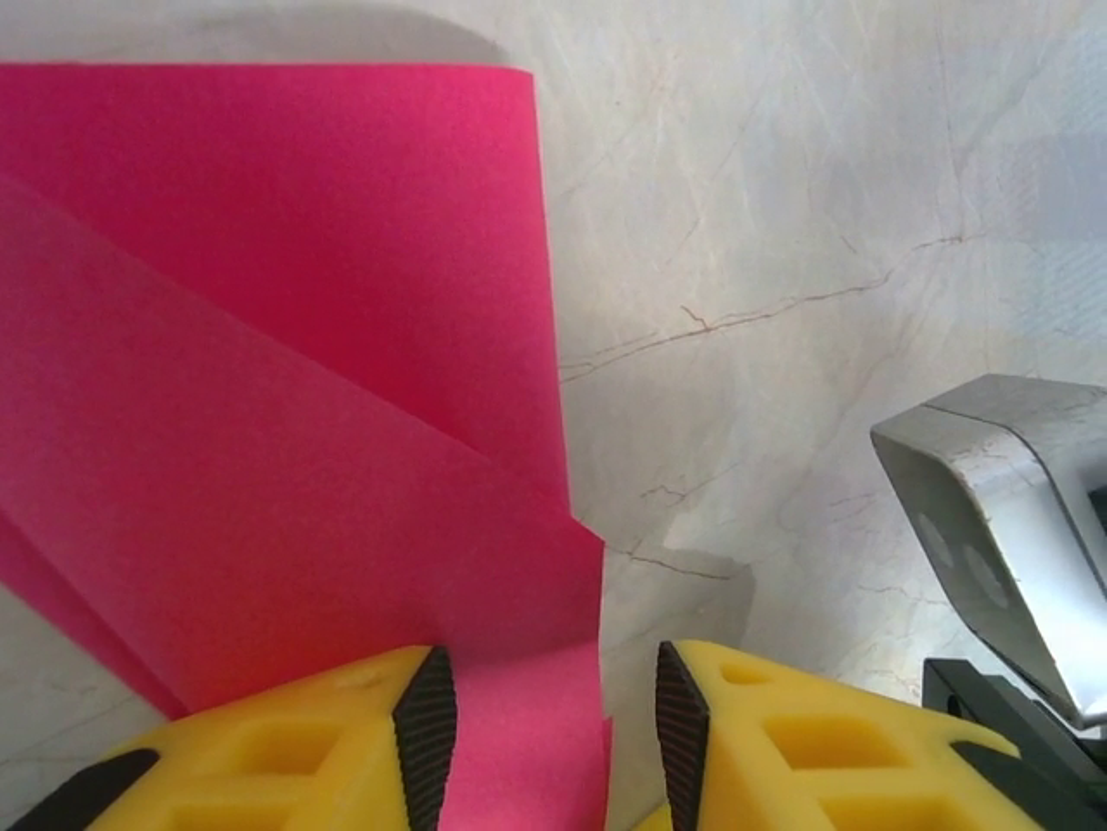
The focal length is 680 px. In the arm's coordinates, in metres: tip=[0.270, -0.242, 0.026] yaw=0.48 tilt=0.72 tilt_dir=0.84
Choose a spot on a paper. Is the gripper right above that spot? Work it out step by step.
Paper: pixel (282, 454)
Where the gripper would land: (519, 654)
Offset right in the picture ≈ -0.030 m
Offset up in the picture ≈ 0.035 m
Picture right, in the arm's axes = (cos(yaw), sin(yaw)) = (cos(0.48), sin(0.48)) = (0.887, 0.462)
Picture up, in the arm's axes = (-sin(yaw), cos(yaw)) = (-0.462, 0.887)
Move = offset right · picture right + offset up · picture up = -0.030 · (0.887, 0.462) + 0.035 · (-0.462, 0.887) = (-0.043, 0.017) m
Target = tip + move = (0.270, -0.242) + (-0.043, 0.017) = (0.227, -0.225) m
Length of the move = √((-0.043)² + 0.017²) = 0.046 m
Lined up (within 0.02 m)? 0.046 ≥ 0.02, so no
